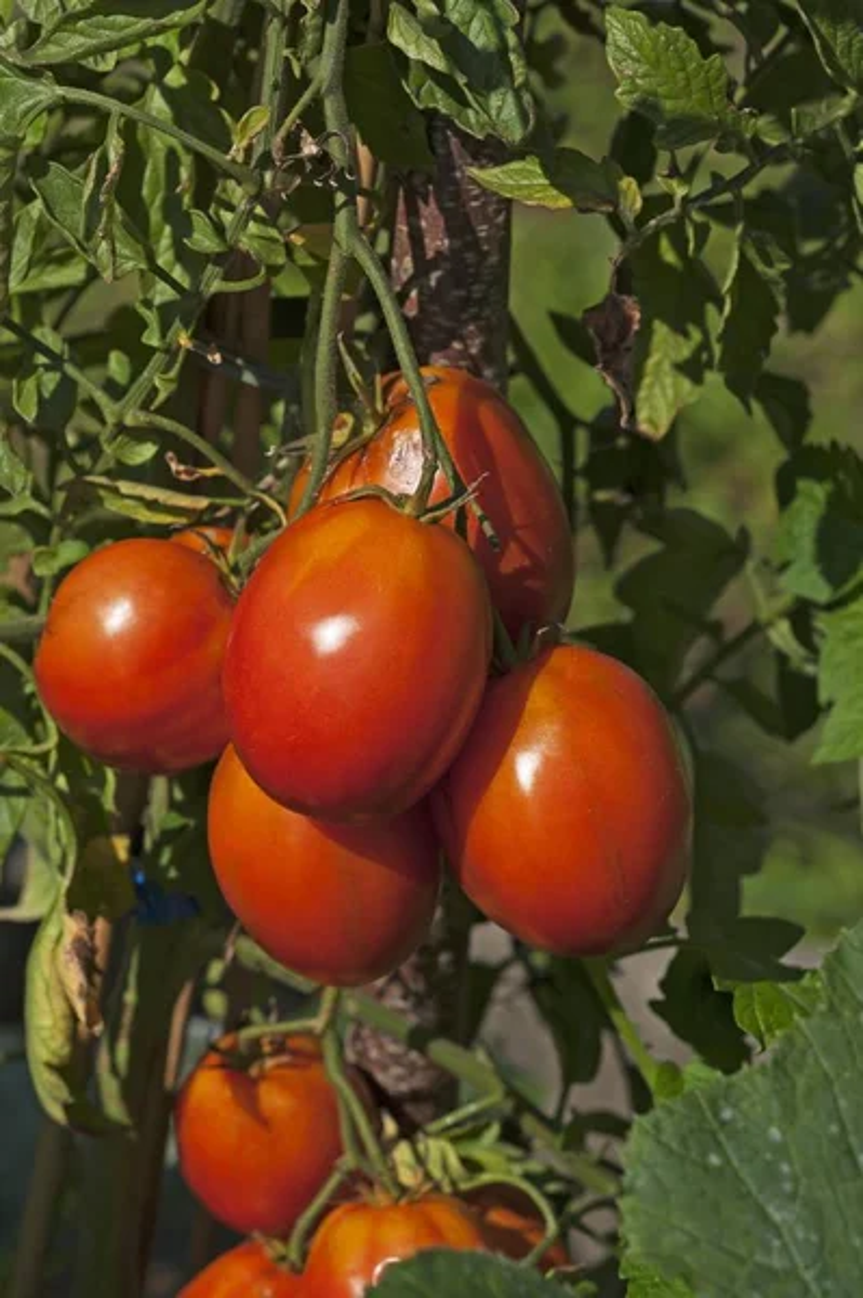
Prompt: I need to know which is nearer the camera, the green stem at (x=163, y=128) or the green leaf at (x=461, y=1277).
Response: I'd say the green leaf.

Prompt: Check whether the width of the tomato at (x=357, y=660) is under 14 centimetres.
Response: yes

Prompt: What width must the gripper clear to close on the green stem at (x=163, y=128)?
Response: I'd estimate 0.3 centimetres.

